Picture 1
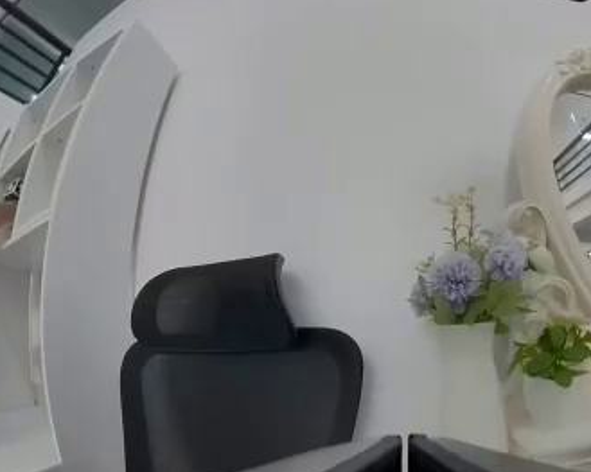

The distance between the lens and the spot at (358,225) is 51.3 cm.
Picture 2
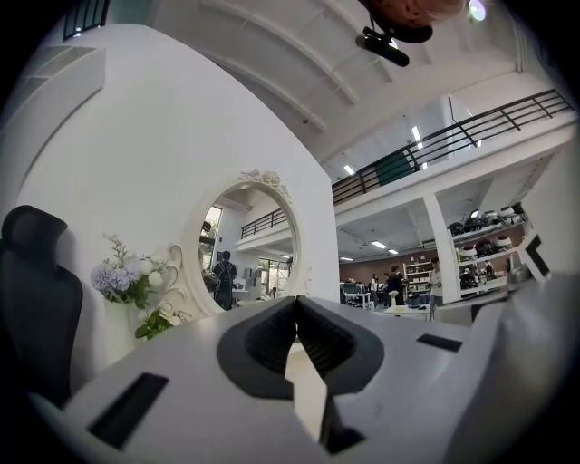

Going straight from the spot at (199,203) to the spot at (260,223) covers 27.3 cm.
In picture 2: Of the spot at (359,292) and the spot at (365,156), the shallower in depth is the spot at (365,156).
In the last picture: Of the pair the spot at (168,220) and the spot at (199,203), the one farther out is the spot at (199,203).
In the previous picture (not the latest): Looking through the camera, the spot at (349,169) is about 55.7 cm away.
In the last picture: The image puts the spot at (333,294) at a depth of 83.9 cm.
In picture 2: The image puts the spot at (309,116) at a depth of 354.7 cm.
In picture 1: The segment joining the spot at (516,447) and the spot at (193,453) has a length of 51.9 cm.
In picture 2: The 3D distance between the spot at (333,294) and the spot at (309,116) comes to 483.8 cm.
